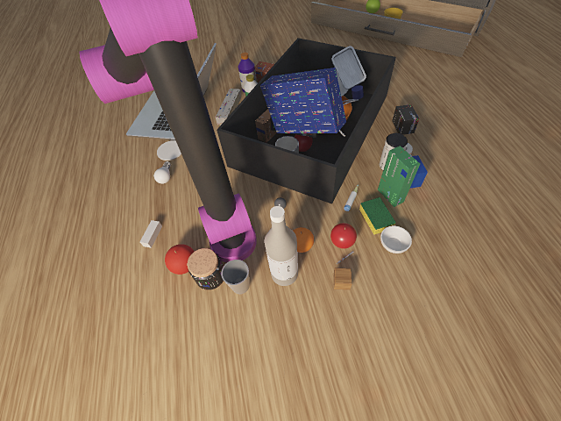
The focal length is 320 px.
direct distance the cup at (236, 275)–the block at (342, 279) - 28.7 cm
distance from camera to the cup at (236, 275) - 88.2 cm
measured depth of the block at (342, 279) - 83.3 cm
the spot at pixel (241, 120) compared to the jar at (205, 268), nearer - the jar at (205, 268)
